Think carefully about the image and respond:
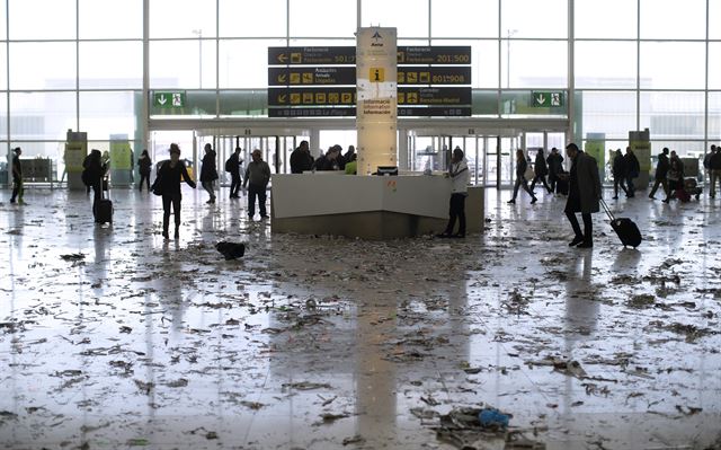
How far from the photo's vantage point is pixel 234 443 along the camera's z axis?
5.80 metres

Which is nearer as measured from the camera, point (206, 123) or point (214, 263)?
point (214, 263)

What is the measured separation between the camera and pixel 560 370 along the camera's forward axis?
7574 mm

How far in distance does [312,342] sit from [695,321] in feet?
11.2

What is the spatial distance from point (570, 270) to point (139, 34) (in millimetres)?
33739

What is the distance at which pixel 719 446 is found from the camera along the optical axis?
5719 millimetres

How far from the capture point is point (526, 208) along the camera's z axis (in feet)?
95.2

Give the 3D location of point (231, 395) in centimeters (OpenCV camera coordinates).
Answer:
(-80, 105, 687)

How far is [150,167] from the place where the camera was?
4184 centimetres

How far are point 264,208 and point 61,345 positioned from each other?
1521 cm

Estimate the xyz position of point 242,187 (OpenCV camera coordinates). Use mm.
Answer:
(-4779, -1509, 45156)

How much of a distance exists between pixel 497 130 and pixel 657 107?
268 inches

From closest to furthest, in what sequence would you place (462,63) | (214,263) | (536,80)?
(214,263), (462,63), (536,80)

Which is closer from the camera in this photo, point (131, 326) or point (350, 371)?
point (350, 371)

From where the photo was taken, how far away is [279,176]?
20.2m

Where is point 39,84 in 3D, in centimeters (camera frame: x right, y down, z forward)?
(-1312, -576, 4553)

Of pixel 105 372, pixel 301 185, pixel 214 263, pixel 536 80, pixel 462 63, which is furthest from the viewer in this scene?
pixel 536 80

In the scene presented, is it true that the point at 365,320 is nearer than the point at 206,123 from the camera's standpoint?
Yes

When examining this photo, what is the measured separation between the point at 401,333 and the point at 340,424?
9.60 ft

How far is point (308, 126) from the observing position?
43438mm

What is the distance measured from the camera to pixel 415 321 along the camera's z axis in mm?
9641

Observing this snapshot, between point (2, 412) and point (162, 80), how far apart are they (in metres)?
38.9

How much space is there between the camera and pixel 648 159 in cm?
4297
